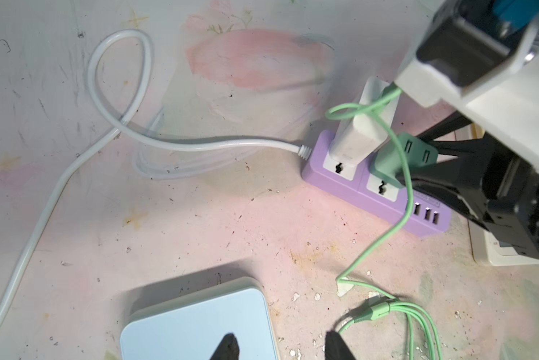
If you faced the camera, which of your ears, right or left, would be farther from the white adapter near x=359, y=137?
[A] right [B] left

A

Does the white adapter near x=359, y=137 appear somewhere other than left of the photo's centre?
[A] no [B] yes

B

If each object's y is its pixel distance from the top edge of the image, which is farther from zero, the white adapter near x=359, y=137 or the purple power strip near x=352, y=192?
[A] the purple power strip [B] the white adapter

A

